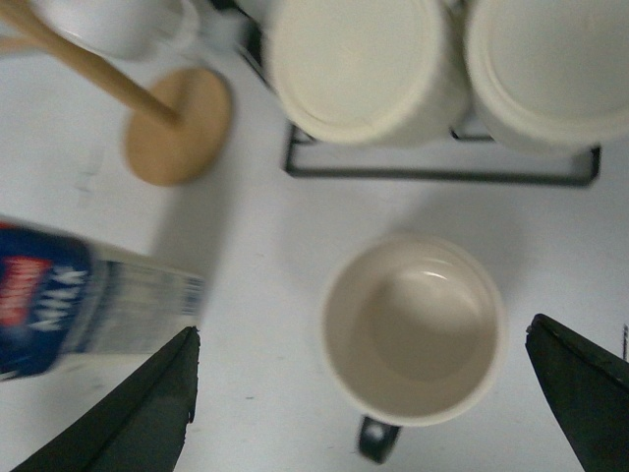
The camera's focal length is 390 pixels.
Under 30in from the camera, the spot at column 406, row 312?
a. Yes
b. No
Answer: a. Yes
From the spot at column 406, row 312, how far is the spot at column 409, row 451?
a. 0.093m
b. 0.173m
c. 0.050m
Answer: a. 0.093m
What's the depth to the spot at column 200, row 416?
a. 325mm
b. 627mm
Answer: a. 325mm
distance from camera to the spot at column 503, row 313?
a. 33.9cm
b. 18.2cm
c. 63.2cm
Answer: b. 18.2cm
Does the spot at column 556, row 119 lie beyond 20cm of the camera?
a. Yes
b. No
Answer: b. No
